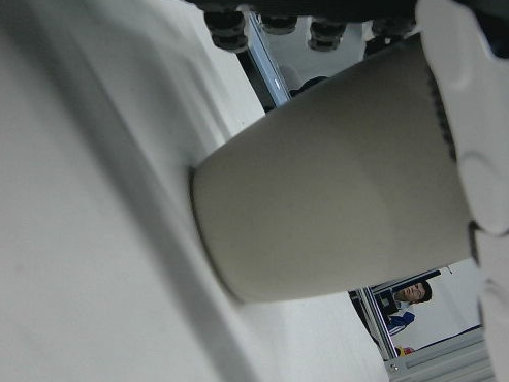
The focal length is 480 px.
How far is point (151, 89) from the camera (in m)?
0.169
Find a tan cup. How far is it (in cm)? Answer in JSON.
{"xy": [333, 196], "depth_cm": 11.8}
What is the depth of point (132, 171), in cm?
12.5
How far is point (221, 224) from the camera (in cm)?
14.5
